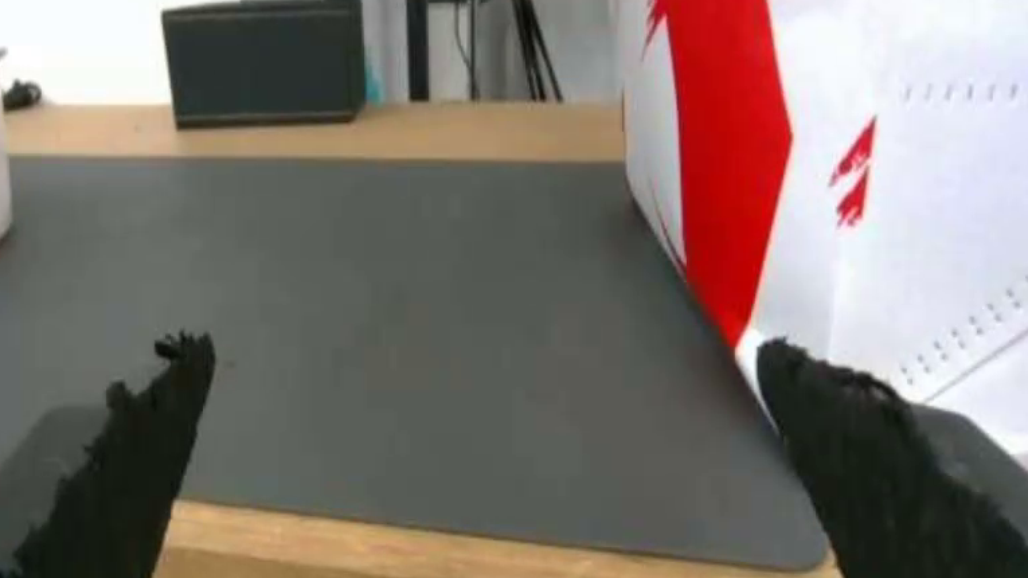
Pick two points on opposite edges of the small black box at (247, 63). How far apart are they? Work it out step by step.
Real size ≈ 21.1 cm
Edge pixels: (169, 67), (363, 58)
Size in pixels = √((363 − 169)² + (67 − 58)²) = 194 px
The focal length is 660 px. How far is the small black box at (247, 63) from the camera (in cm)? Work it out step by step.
Depth = focal length × real size ÷ size in pixels = 660 × 21.1 ÷ 194 = 71.8 cm
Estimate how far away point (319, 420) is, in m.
0.26
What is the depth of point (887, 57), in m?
0.18
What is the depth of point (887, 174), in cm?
18.9
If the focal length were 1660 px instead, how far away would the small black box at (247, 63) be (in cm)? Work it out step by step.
Depth = focal length × real size ÷ size in pixels = 1660 × 21.1 ÷ 194 = 180.5 cm
